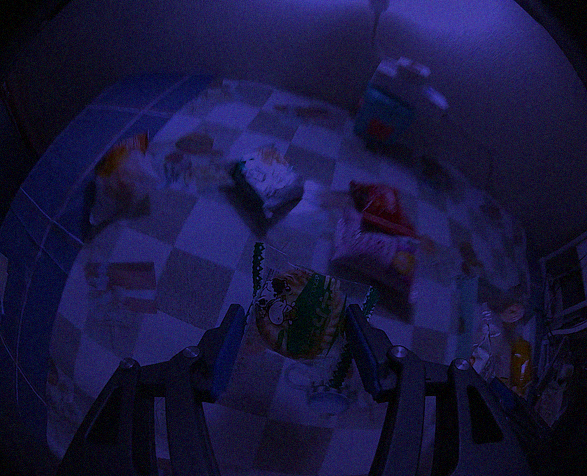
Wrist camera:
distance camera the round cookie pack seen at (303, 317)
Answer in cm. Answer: 10.9
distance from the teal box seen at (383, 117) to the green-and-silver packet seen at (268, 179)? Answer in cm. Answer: 21.3
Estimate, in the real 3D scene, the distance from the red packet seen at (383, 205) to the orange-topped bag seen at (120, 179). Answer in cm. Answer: 27.2
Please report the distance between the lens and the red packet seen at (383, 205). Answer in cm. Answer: 21.7
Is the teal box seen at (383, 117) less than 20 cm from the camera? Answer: no
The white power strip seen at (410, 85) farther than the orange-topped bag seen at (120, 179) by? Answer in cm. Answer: 5.5
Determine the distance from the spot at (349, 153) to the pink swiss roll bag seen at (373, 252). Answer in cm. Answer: 17.5
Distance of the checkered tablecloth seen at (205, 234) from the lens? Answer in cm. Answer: 21.1
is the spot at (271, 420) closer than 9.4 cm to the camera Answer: no
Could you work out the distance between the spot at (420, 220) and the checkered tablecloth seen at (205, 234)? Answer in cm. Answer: 28.0
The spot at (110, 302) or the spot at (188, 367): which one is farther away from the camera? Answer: spot at (110, 302)
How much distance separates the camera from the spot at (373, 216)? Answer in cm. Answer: 21.4
